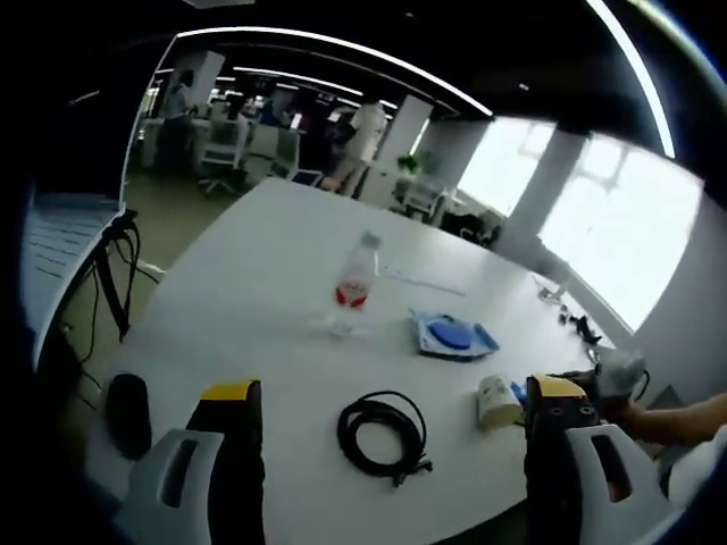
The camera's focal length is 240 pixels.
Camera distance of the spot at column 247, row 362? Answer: About 26.7cm.
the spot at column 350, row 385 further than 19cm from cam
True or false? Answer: True.
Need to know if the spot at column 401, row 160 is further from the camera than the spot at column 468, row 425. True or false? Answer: True.
